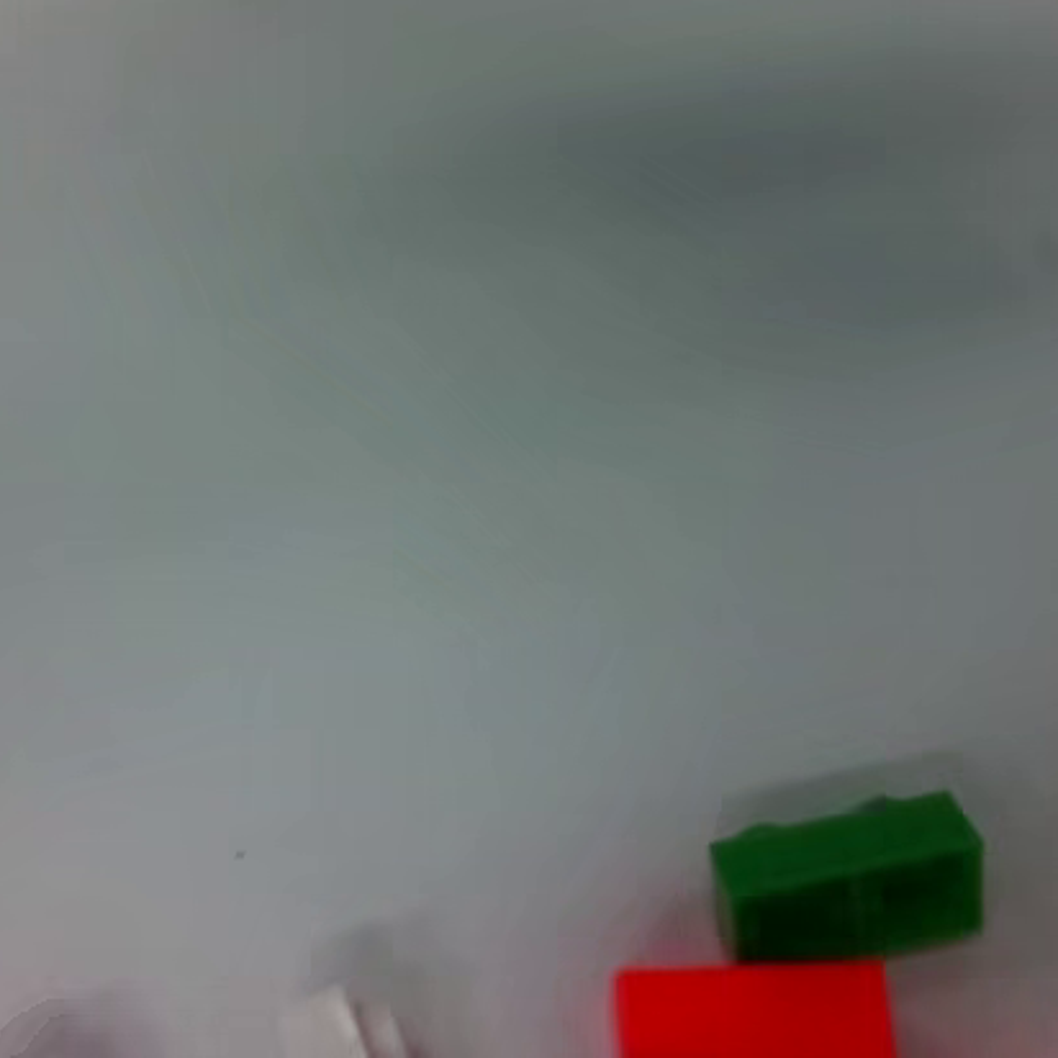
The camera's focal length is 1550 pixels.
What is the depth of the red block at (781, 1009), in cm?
17.7
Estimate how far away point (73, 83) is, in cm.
26.4
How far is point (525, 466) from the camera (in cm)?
22.9
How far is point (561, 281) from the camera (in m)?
0.242
